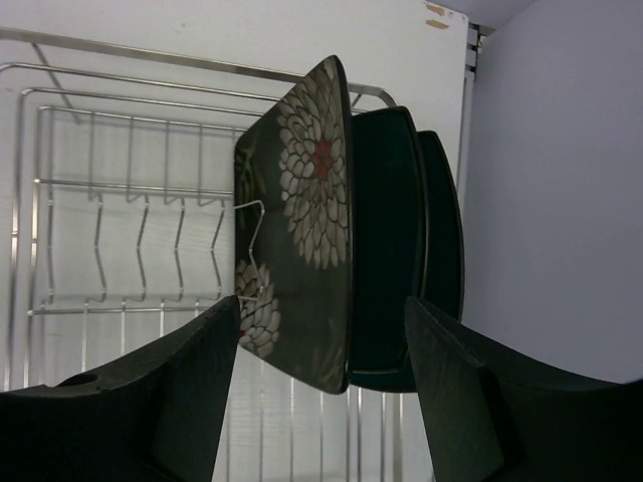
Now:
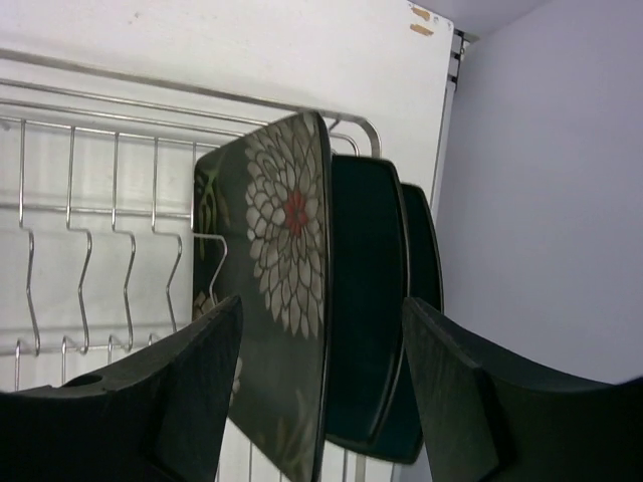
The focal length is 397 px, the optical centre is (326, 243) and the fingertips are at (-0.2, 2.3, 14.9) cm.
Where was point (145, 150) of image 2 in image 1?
[192, 139]
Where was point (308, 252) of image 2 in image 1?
[335, 189]
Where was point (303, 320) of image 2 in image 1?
[333, 252]
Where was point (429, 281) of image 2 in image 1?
[447, 210]
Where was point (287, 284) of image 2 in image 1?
[318, 226]
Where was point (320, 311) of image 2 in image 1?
[347, 238]
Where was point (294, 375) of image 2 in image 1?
[327, 307]
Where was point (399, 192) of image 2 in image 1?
[413, 134]
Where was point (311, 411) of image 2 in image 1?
[341, 338]
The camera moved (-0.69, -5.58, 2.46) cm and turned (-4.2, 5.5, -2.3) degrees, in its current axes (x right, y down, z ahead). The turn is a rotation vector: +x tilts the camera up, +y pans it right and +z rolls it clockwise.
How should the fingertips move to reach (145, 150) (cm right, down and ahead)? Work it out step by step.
In image 1: (192, 139)
Lens distortion: small
With the camera's turn undone = (192, 139) rotated by (4.2, -5.5, 2.3) degrees = (149, 96)
Disparity in y = 96 - 150 = -54 px
Pixels from centre = 96 - 243 = -147 px
Depth = (focal length * move down - pixels from centre * move ahead) / disparity = (397 * (-5.58) - (-147) * 2.46) / (-54) = (-2215.26 - (-361.62)) / (-54) = -1853.64 / (-54) = 34.3 cm
Right of the camera: about -15.9 cm
Down from the camera: about -8.2 cm
Offset = (right, down, depth) - fingertips = (-15.9, -8.2, 34.3) - (-0.2, 2.3, 14.9) = (-15.7, -10.5, 19.4) cm
Is that point where the fingertips would close? no
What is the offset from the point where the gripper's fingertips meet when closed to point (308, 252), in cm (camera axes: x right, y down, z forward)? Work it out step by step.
In image 1: (335, 189)
Lens distortion: small
With the camera's turn undone = (335, 189) rotated by (4.2, -5.5, 2.3) degrees = (299, 158)
Disparity in y = 158 - 252 = -94 px
Pixels from centre = 158 - 243 = -85 px
Depth = (focal length * move down - pixels from centre * move ahead) / disparity = (397 * (-5.58) - (-85) * 2.46) / (-94) = (-2215.26 - (-209.1)) / (-94) = -2006.16 / (-94) = 21.3 cm
Right of the camera = (x - centre x) * depth / focal length = (308 - 326) * 21.3 / 397 = -1.0 cm
Down from the camera = (y - centre y) * depth / focal length = (252 - 243) * 21.3 / 397 = 0.5 cm
Offset = (right, down, depth) - fingertips = (-1.0, 0.5, 21.3) - (-0.2, 2.3, 14.9) = (-0.8, -1.8, 6.4) cm
Is that point where the fingertips would close? no
